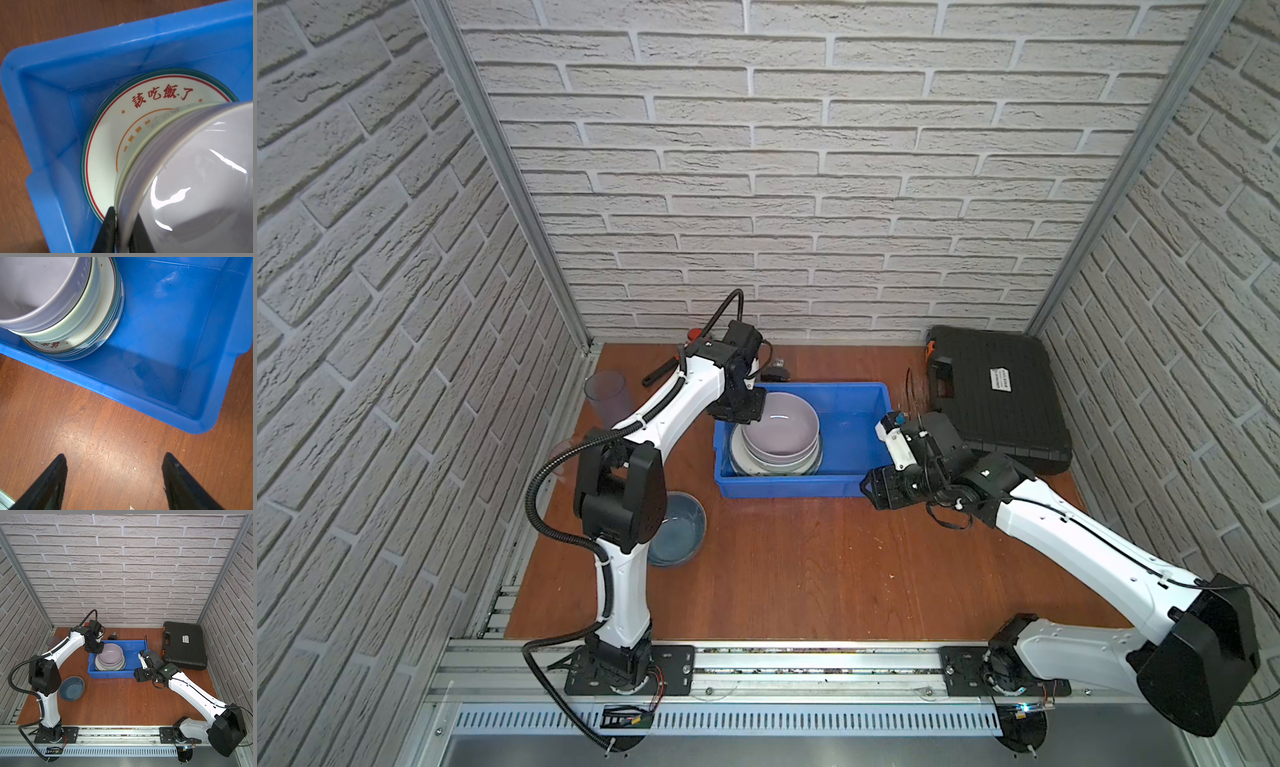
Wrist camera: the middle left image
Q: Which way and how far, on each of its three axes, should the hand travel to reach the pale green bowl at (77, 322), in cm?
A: 4.3 cm left, 6.8 cm up, 12.6 cm forward.
